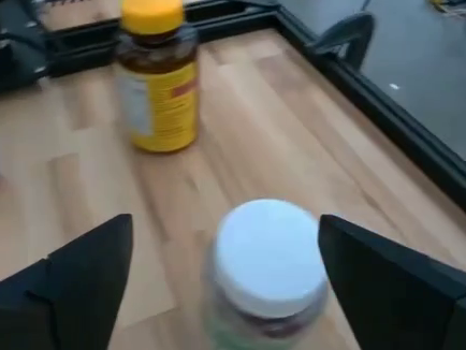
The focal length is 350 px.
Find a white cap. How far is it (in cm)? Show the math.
Pixel: (270, 276)
Opposite edges: (259, 199), (276, 317)
Apparent size = sqrt((276 - 259)**2 + (317 - 199)**2) = 119 px
Physical size ~ 5.2 cm
Distance from the camera = focal length * physical size / apparent size = 350 * 5.2 / 119 = 15.3 cm
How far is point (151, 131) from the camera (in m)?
0.312
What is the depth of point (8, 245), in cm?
28.0
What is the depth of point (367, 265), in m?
0.081
